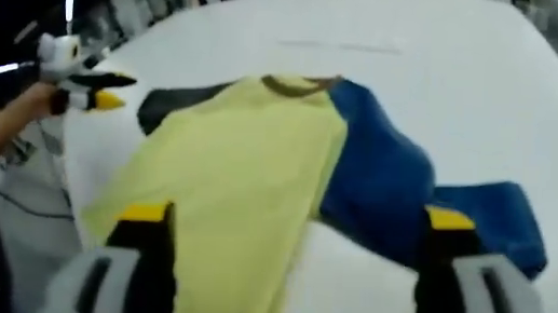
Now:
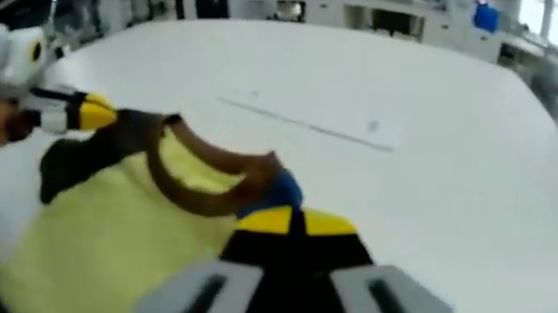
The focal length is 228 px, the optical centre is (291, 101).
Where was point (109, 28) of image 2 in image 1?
[133, 31]
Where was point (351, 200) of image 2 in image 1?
[375, 74]
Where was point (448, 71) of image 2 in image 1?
[445, 5]
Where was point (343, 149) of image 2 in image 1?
[367, 53]
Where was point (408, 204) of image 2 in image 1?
[411, 73]
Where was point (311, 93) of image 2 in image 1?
[340, 29]
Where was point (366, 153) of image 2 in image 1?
[381, 53]
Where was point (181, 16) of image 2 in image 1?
[204, 2]
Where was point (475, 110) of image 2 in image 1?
[464, 27]
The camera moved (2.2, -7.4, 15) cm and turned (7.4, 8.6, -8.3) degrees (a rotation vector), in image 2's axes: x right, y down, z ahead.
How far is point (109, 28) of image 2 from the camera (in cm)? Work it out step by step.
Match in image 1: (133, 31)
Lens distortion: too large to triangulate
Depth by eye ≈ 381.6 cm
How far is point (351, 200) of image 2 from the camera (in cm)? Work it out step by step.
Match in image 1: (375, 74)
Lens distortion: too large to triangulate
Depth by eye ≈ 19.1 cm
